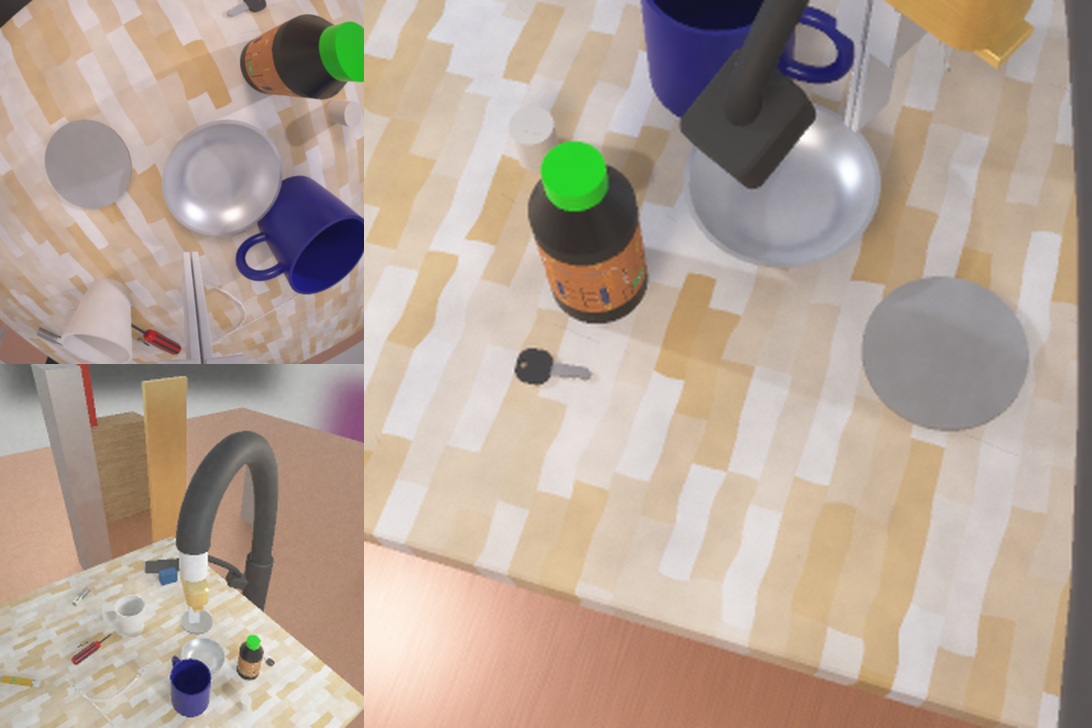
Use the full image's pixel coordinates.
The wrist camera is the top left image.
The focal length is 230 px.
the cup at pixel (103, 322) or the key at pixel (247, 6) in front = key
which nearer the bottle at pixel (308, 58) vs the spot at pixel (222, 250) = bottle at pixel (308, 58)
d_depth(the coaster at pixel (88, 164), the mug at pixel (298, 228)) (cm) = 4
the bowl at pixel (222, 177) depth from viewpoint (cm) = 21
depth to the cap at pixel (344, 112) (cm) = 17
